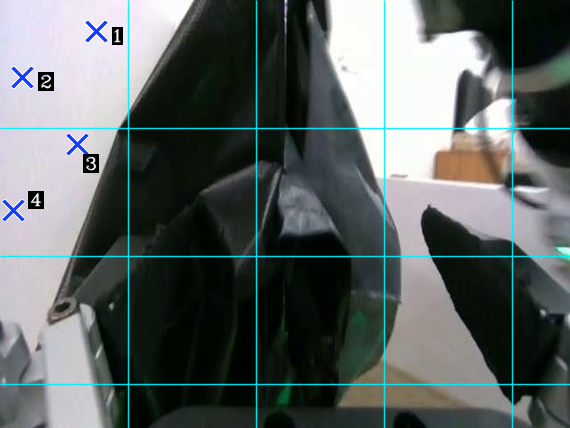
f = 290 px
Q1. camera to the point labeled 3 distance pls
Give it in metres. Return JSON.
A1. {"estimate_m": 0.387}

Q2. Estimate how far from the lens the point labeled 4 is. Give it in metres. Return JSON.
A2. {"estimate_m": 0.345}

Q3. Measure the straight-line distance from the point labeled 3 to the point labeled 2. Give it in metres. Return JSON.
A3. {"estimate_m": 0.076}

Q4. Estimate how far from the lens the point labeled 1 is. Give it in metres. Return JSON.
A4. {"estimate_m": 0.393}

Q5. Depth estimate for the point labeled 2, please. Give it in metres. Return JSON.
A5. {"estimate_m": 0.342}

